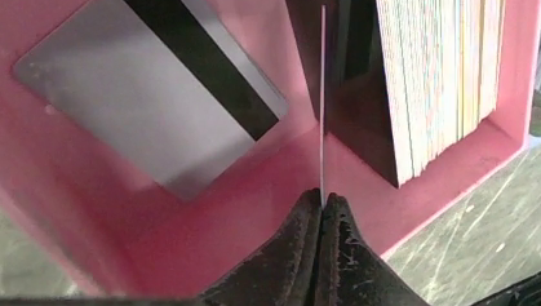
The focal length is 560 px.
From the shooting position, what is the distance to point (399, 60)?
160 mm

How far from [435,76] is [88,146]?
4.43 inches

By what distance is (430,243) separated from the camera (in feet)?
1.25

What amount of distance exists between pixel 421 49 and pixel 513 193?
0.30 meters

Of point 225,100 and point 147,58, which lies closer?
point 147,58

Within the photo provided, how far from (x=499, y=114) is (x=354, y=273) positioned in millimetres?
143

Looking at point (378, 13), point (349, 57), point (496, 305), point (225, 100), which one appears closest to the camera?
point (378, 13)

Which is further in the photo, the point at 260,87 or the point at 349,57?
the point at 260,87

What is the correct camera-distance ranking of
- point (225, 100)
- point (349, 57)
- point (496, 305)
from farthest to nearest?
point (496, 305) → point (225, 100) → point (349, 57)

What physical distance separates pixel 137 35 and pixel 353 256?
0.346 ft

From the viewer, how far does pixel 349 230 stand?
11.2 cm

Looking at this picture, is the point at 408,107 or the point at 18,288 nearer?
the point at 408,107

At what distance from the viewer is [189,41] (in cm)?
18.2

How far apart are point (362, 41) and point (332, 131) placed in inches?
2.49

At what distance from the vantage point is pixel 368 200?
20.3 cm

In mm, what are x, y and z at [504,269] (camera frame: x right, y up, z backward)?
(221, -110, -505)

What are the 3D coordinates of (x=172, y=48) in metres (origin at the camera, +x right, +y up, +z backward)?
(-0.030, 0.033, -0.180)

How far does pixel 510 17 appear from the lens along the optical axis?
17.3cm

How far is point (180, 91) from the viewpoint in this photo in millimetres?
190

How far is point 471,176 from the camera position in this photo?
207mm

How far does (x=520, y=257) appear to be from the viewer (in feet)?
1.68

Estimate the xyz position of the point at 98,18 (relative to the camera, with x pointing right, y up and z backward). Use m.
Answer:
(-0.047, 0.038, -0.163)

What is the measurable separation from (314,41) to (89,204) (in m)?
0.09
